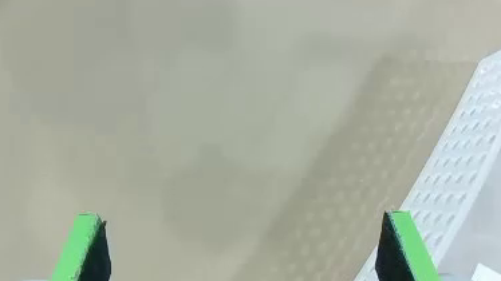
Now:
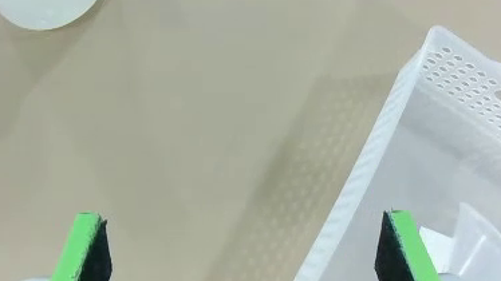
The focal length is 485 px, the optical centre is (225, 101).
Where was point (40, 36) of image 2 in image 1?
out of view
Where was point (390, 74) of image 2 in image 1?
[467, 64]
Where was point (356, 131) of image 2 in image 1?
[421, 135]
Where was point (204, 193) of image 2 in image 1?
[214, 203]
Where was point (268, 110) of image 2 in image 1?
[313, 93]
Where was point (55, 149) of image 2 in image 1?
[5, 119]
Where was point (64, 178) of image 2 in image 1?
[15, 164]
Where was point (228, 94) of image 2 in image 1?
[261, 64]
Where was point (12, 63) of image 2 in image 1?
out of view
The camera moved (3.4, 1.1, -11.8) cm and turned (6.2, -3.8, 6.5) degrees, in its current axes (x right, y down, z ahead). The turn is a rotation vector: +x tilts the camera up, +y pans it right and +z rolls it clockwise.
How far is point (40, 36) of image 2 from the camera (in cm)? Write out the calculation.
Same point in image 1: out of view, so can't triangulate
Depth ≈ 38.4 cm
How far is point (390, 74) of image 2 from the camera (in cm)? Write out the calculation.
Same point in image 1: (467, 64)
Lens distortion: too large to triangulate
Depth ≈ 40.3 cm
